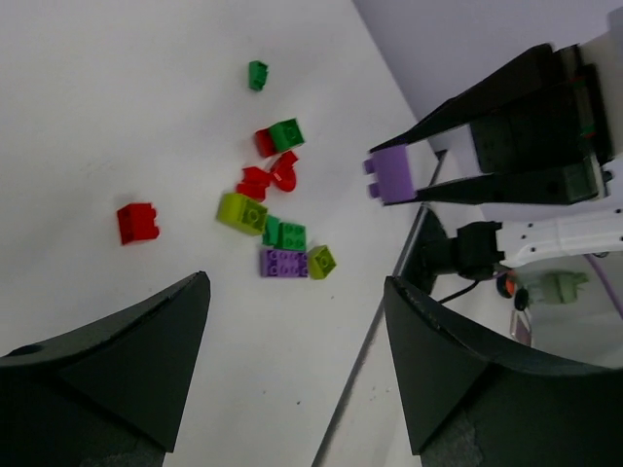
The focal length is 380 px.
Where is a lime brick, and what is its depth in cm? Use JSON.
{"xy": [240, 213], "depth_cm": 39.7}
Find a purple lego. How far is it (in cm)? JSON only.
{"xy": [387, 164], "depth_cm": 24.8}
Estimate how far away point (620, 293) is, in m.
1.001
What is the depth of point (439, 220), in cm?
74.9
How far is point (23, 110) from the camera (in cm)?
29.1
